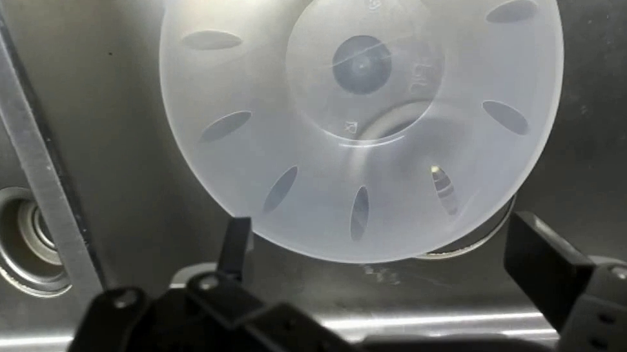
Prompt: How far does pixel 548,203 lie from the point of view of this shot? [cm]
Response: The camera is 31.4 cm from pixel 548,203.

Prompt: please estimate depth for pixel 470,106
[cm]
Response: Close to 29.4 cm.

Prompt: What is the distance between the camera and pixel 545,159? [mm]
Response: I'd say 306 mm.

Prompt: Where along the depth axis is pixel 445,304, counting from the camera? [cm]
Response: Its depth is about 35.1 cm.

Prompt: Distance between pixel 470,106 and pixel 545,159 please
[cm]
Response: Straight line: 6.1 cm.

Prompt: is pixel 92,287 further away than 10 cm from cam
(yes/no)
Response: Yes

